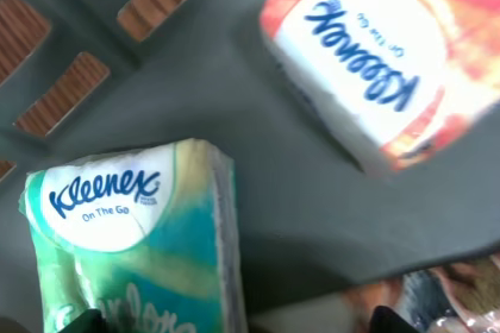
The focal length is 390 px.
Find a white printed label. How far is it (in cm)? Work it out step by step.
Location: (105, 198)
Endpoints: (104, 160), (122, 250)
Apparent span = √((122 − 104)² + (250 − 160)²) = 92 px
Physical span ≈ 2.1 cm
Depth = focal length × physical span ÷ apparent span = 390 × 2.1 ÷ 92 = 8.9 cm
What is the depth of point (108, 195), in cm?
8.5
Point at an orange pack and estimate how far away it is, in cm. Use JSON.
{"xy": [401, 51], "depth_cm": 8.0}
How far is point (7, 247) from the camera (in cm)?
11.7
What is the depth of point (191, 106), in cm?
11.1
